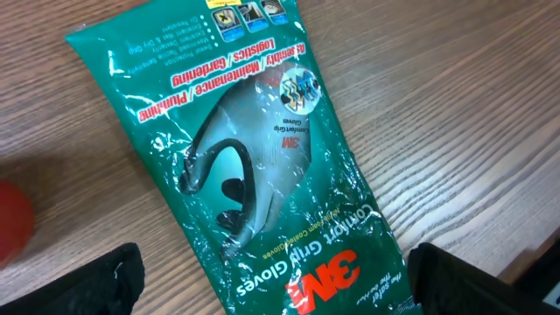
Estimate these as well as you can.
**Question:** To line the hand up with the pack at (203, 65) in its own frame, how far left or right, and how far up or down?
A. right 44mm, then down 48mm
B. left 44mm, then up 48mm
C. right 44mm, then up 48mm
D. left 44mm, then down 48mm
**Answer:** B

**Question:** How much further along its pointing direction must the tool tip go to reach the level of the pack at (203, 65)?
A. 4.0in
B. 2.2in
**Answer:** A

